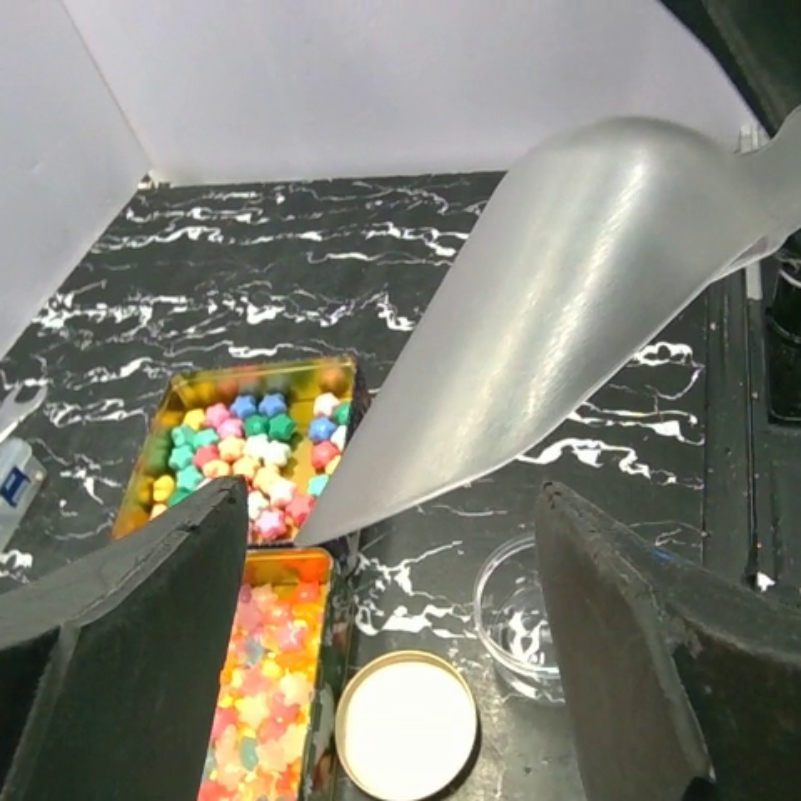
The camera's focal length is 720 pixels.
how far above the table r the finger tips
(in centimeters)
32 cm
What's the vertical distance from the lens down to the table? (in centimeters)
44 cm
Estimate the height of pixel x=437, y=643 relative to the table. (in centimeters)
0 cm
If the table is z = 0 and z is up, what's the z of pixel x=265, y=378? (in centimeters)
3 cm
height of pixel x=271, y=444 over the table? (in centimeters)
2 cm
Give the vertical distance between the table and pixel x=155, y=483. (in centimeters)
2 cm
